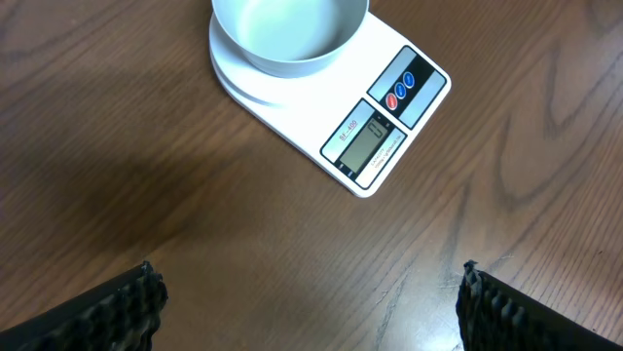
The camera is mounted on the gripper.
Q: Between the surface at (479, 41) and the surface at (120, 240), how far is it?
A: Approx. 40.8 cm
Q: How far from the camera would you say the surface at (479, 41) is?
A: Approx. 33.9 cm
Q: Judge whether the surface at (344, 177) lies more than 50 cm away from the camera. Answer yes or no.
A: No
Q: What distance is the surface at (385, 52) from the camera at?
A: Approx. 30.4 cm
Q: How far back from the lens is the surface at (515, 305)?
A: Approx. 7.4 cm
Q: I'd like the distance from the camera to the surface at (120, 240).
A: Approx. 27.4 cm
